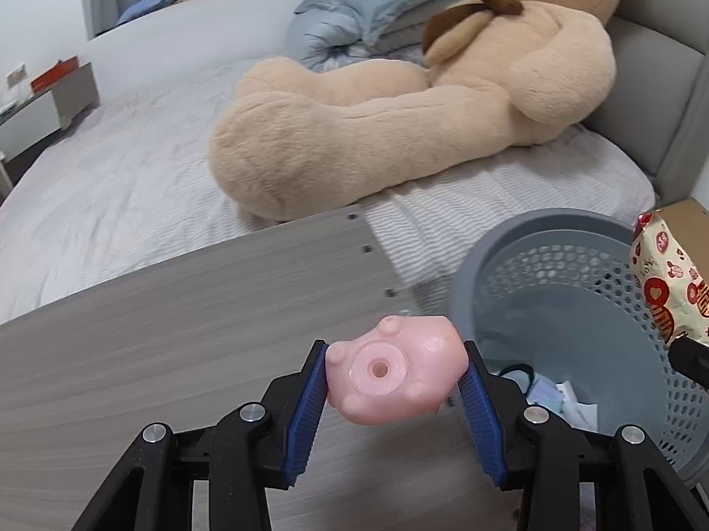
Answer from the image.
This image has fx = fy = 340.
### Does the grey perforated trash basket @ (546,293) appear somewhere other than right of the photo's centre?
no

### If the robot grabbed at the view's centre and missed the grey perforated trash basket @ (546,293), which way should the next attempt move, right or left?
right

